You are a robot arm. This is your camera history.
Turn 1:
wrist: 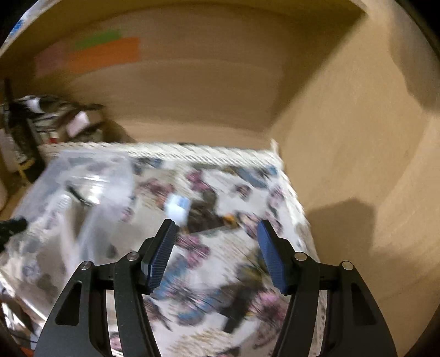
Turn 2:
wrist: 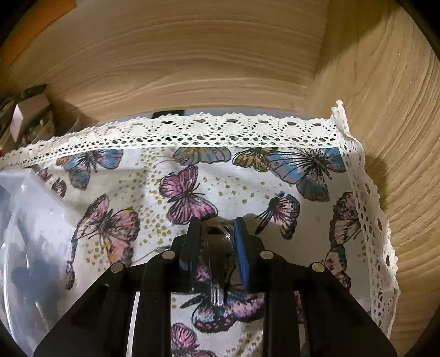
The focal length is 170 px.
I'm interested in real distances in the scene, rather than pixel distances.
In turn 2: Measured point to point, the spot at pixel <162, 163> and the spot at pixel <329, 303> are 6.3 in apart.
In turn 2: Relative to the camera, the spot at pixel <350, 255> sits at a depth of 4.1 in.
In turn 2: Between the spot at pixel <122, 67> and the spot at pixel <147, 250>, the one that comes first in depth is the spot at pixel <147, 250>.
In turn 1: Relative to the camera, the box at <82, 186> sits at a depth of 10.2 in.
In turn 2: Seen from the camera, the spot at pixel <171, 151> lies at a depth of 6.3 in.
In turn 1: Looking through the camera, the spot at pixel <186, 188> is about 11.5 in away.
